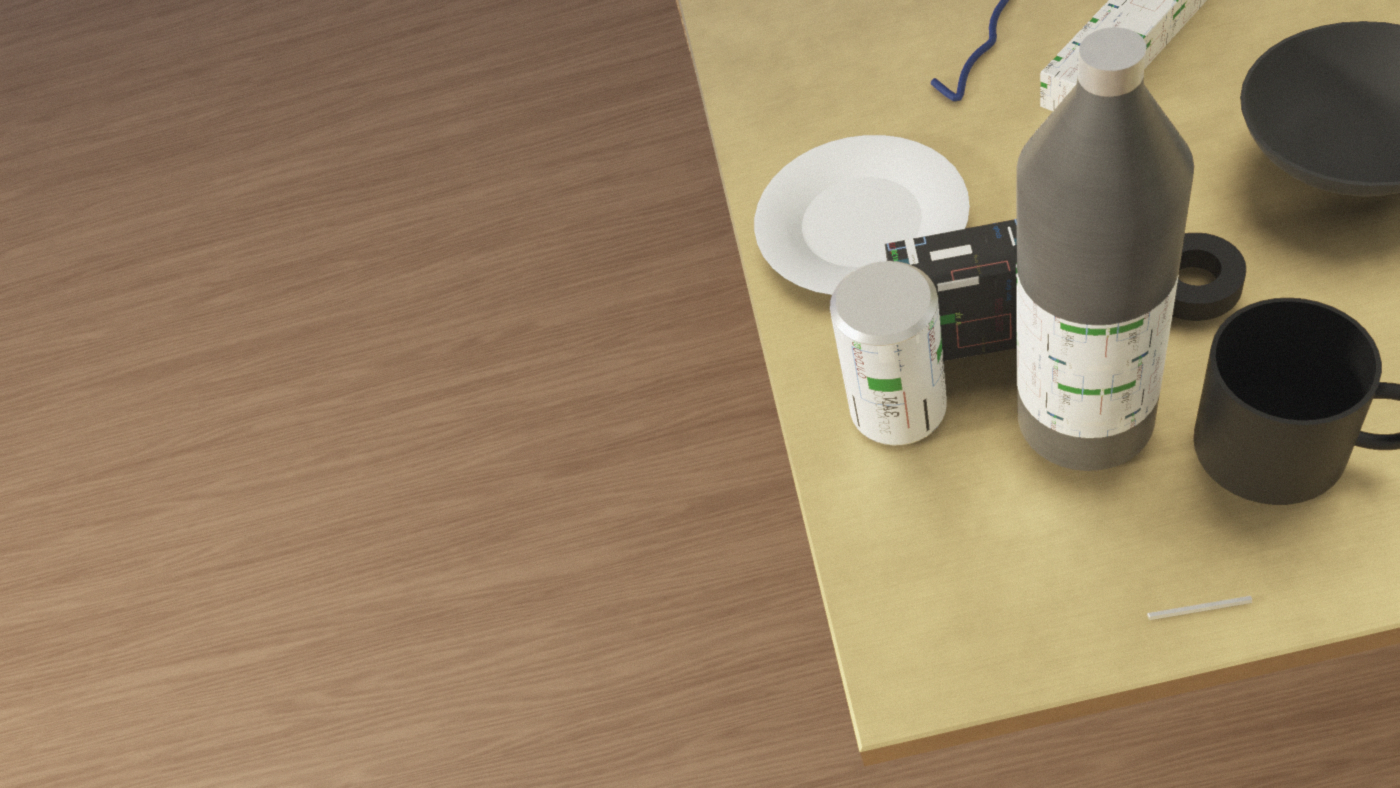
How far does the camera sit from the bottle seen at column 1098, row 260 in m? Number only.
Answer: 0.646
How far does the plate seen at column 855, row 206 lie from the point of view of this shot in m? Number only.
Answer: 0.980
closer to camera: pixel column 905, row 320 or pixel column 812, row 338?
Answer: pixel column 905, row 320
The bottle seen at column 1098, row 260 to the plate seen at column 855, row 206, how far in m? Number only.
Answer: 0.352
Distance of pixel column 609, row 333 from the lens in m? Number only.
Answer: 2.083
